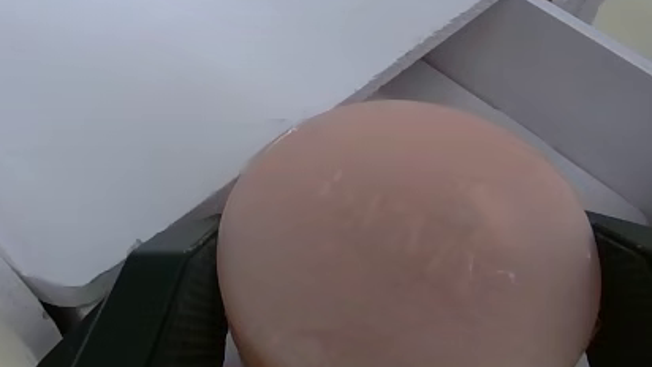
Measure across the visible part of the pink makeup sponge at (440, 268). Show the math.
Real size ≈ 5.4 cm
Edges: (230, 322), (591, 231)
Size in the image = √((591 − 230)² + (322 − 231)²) = 372 px
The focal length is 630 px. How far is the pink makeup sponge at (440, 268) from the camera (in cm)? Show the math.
Depth = focal length × real size / size in the image = 630 × 5.4 / 372 = 9.1 cm
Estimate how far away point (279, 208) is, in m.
0.09
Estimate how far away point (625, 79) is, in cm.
15.6
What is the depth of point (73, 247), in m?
0.09
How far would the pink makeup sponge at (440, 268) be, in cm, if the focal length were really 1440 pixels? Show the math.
Depth = focal length × real size / size in the image = 1440 × 5.4 / 372 = 20.9 cm
